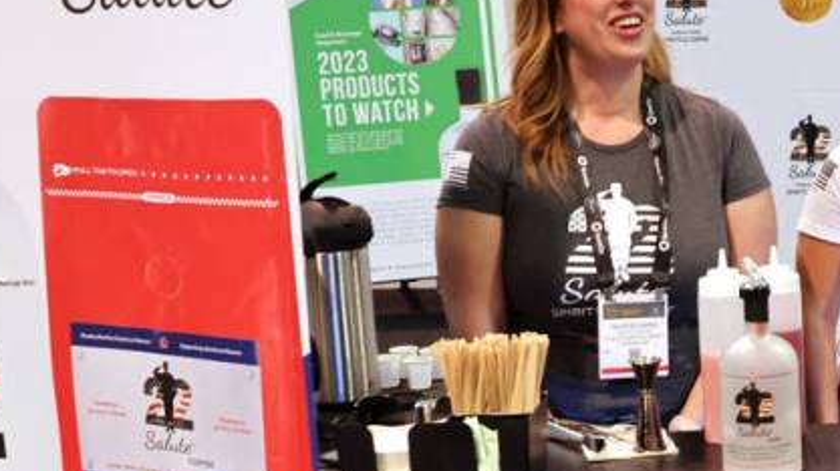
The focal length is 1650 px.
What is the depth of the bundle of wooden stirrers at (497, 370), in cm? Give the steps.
Edges: (434, 361), (547, 361)
Real size ≈ 13.4 cm
Size in pixels = 547 − 434 = 113 px
Depth = focal length × real size ÷ size in pixels = 1650 × 13.4 ÷ 113 = 195.7 cm
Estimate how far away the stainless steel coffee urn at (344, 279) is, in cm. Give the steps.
Edges: (330, 174), (345, 411)
Real size ≈ 31.5 cm
Size in pixels = √((345 − 330)² + (411 − 174)²) = 237 px
Depth = focal length × real size ÷ size in pixels = 1650 × 31.5 ÷ 237 = 219.3 cm
